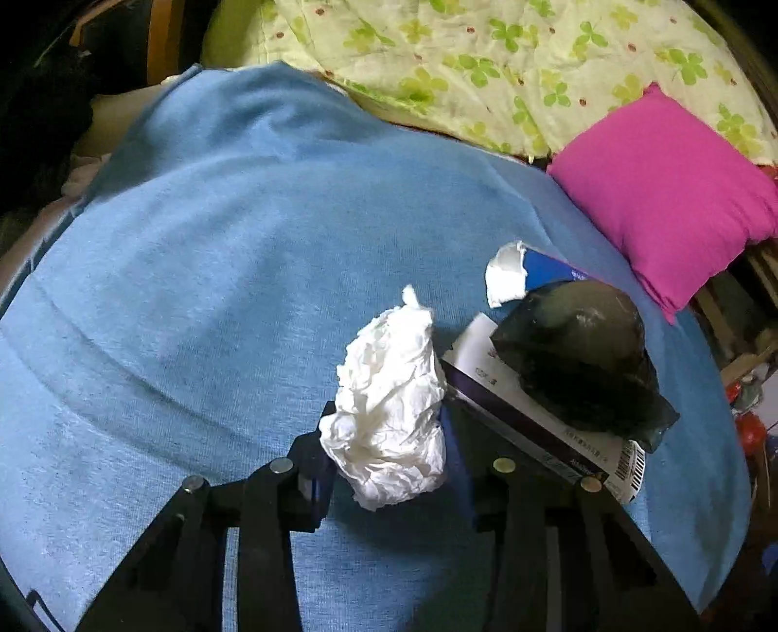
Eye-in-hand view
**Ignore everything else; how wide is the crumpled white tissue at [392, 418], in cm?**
3.7 centimeters

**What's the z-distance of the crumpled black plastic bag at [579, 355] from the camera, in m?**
0.095 meters

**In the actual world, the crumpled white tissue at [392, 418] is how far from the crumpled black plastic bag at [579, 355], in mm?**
73 millimeters

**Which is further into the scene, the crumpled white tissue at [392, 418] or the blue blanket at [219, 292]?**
the blue blanket

